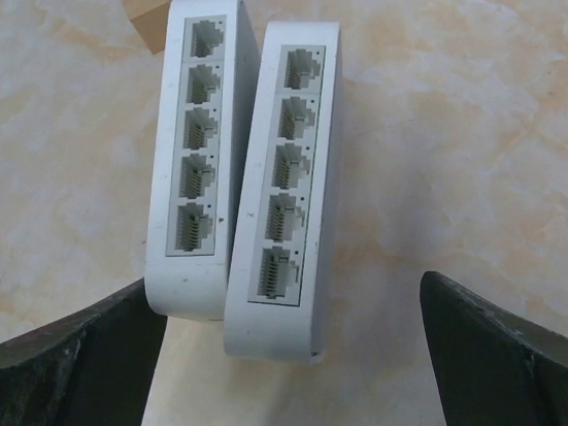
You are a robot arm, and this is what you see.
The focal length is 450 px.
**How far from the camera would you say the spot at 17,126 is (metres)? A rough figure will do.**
0.22 metres.

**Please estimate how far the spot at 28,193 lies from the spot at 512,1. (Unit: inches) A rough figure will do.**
10 inches.

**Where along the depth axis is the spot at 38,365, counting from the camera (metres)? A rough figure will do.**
0.08 metres.

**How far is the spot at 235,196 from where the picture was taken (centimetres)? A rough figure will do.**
12 centimetres.

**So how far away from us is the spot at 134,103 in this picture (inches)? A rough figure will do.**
9 inches.

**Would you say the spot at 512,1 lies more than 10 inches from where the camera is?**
No.

